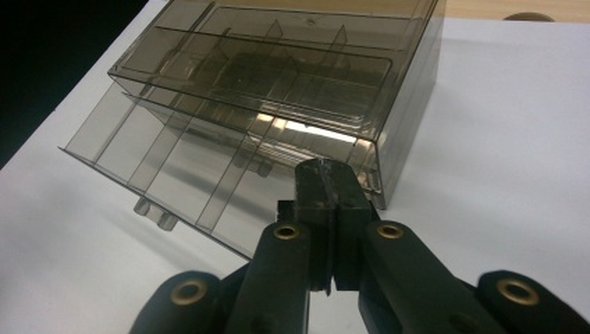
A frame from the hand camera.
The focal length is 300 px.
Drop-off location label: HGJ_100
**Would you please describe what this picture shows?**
A black gripper is in front of a see-through, smoky plastic container with compartments, which rests on a white surface.

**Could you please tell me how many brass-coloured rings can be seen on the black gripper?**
Four brass-coloured rings.

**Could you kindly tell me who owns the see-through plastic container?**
I'm sorry, but I can't tell who owns it from the photo.

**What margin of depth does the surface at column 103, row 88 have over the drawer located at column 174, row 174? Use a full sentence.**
From the viewpoint, the surface at column 103, row 88 is farther than the drawer located at column 174, row 174 by approximately 11.6 centimetres.

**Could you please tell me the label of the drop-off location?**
It is HGJ_100.

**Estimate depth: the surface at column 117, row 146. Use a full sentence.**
In camera coordinates, the surface at column 117, row 146 has a depth of 26.0 centimetres.

